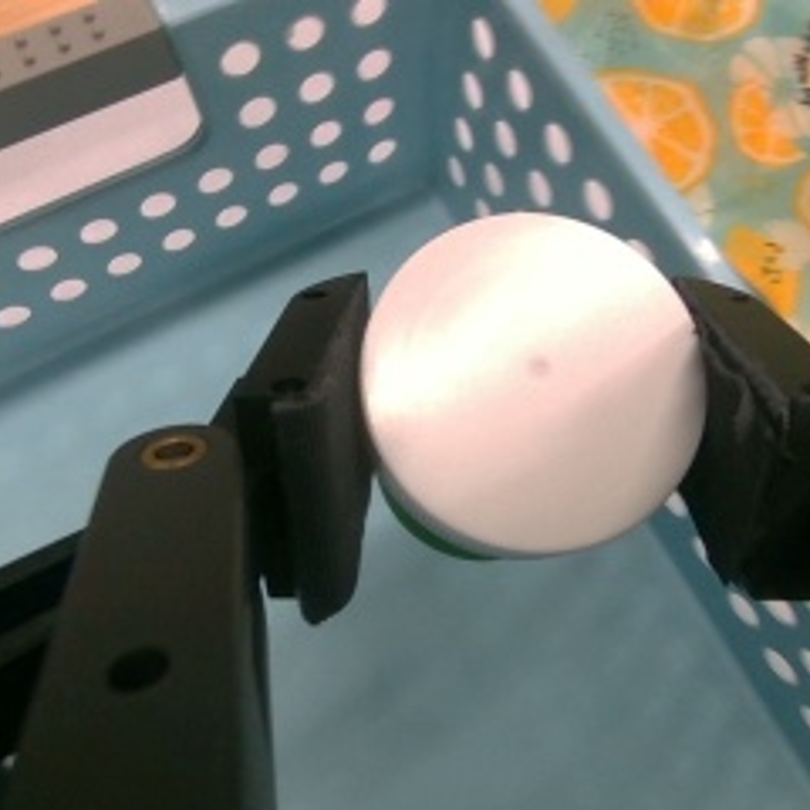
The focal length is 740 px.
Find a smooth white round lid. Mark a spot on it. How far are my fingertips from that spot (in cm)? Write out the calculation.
Where the fingertips would meet: at (501, 373), depth ~ 10.8 cm
Smooth white round lid: at (534, 386), depth ~ 7.5 cm
Ahead = object depth - fingertip depth = 7.5 - 10.8 = -3.3 cm
Right of the fingertips ~ 0.2 cm
Down from the fingertips ~ 0.3 cm
Straight-line distance = sqrt(ahead**2 + right**2 + down**2) = sqrt((-3.3)**2 + 0.2**2 + 0.3**2) = 3.3 cm
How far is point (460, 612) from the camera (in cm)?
18.7
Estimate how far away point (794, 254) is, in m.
0.218
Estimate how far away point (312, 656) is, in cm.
18.1
